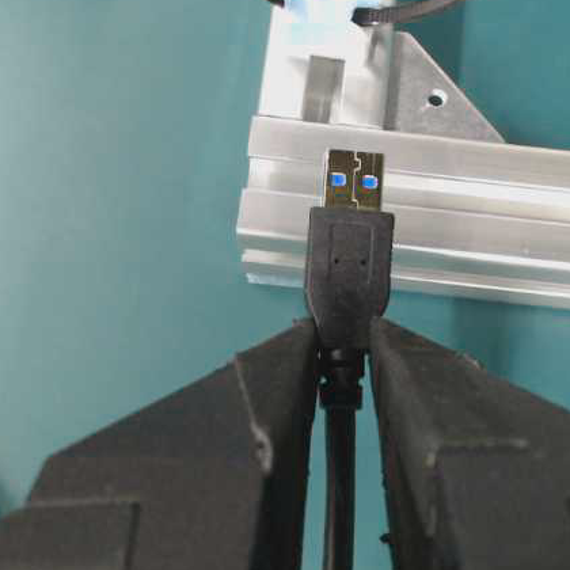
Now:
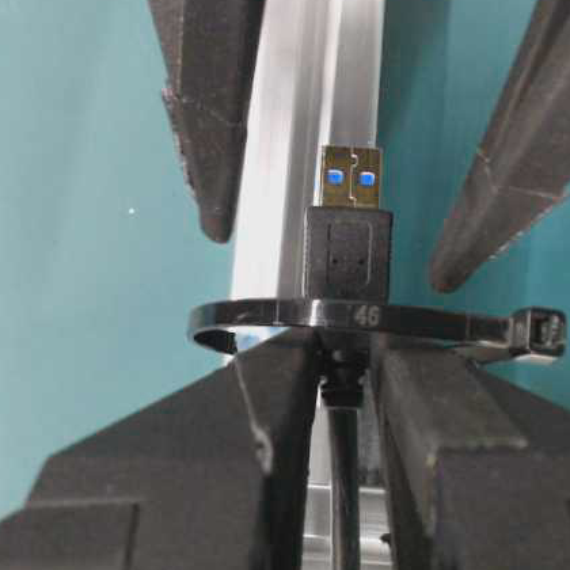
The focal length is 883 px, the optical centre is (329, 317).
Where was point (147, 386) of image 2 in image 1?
[200, 88]
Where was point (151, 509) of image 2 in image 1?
on the gripper
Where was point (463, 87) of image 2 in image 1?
out of view
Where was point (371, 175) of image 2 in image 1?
moved
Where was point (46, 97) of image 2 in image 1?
out of view
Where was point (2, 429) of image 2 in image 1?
[70, 118]
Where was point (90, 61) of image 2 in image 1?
out of view
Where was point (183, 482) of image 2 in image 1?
on the gripper
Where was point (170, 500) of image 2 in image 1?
on the gripper
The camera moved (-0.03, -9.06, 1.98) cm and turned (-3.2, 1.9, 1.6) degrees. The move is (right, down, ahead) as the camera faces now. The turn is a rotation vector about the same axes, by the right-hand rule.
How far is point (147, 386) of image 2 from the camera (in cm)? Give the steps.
In image 1: (200, 88)
Lens distortion: small
Corrected for the turn = (200, 88) rotated by (3.2, -1.9, -1.6) degrees = (160, 37)
Shift in y = 37 - 386 = -349 px
Pixels from centre = 37 - 317 = -280 px
Depth = (focal length · move down - pixels from centre · move ahead) / shift = (883 · (-9.06) - (-280) · 1.98) / (-349) = (-7999.98 - (-554.4)) / (-349) = -7445.58 / (-349) = 21.3 cm
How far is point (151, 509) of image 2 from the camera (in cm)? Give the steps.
In image 1: it moves with the camera, so can't triangulate
Estimated depth ≈ 7.5 cm
